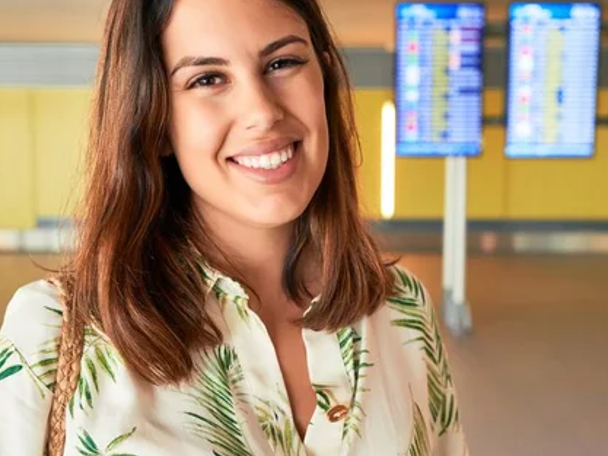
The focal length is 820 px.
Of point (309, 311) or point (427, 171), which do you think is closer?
point (309, 311)

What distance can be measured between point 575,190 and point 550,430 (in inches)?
258

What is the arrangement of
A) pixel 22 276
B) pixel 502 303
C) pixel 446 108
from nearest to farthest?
1. pixel 446 108
2. pixel 502 303
3. pixel 22 276

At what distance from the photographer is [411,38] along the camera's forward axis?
214 inches

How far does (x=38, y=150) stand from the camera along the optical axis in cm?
1007

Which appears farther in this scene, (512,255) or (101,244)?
(512,255)

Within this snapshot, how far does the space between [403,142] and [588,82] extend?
1349 mm

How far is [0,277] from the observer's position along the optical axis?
26.4 ft

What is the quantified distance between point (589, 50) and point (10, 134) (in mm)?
7083

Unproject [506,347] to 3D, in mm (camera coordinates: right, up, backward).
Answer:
(1323, -781, -5305)

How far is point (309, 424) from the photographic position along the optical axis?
115 cm

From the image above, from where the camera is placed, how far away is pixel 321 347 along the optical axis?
1239 mm

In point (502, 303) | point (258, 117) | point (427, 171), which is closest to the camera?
point (258, 117)

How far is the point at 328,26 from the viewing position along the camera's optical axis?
4.33 ft

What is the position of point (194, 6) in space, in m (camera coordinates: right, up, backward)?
(-0.15, 0.30, -1.10)

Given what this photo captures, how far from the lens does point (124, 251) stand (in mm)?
1164

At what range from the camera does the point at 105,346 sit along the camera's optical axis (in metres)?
1.11

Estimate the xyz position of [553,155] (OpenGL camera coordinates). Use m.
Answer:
(1.76, 0.51, -5.68)

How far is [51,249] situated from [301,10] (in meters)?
9.39

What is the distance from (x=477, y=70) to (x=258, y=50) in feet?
15.3

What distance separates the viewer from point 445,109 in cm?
553

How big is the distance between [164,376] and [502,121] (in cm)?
490

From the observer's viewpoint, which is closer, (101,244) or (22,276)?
(101,244)
